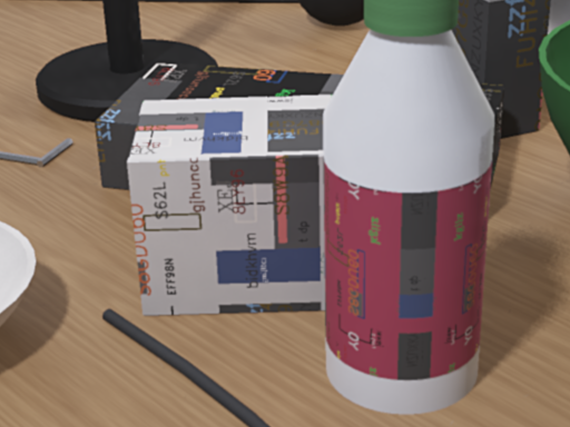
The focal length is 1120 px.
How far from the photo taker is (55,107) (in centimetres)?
65.1

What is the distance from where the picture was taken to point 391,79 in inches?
13.92

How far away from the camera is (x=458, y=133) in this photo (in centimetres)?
35.5

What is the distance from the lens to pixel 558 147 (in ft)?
1.958

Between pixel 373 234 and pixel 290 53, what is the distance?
1.260 feet

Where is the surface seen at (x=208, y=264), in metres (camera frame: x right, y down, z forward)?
(-0.031, 0.020, 0.450)

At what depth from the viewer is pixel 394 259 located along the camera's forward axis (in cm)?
37.2

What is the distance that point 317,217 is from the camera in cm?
44.1

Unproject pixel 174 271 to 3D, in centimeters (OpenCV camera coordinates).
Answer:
(-4.5, 2.4, 45.2)

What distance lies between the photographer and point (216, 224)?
442 mm

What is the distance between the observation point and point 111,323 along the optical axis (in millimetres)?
453

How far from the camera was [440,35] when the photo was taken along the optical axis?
35.4 cm

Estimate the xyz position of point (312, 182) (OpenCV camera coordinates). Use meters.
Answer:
(0.011, -0.012, 0.434)
